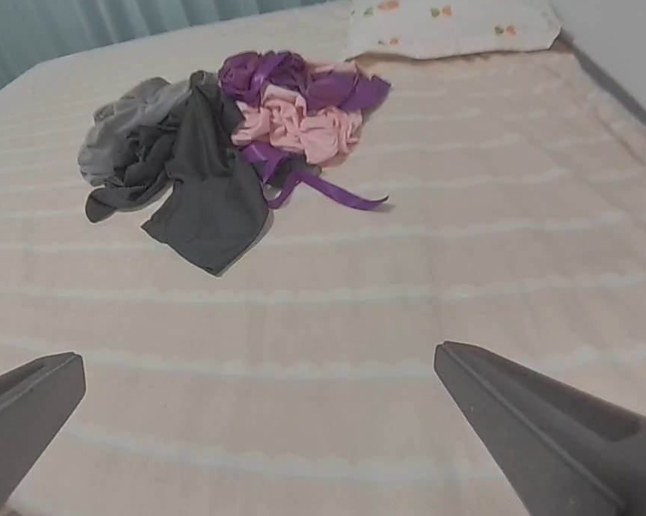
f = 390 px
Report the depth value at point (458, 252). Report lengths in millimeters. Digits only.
391

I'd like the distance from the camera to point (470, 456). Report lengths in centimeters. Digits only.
26.8

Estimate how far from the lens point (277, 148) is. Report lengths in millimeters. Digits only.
545

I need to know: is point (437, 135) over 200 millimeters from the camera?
yes

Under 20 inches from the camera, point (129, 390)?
yes

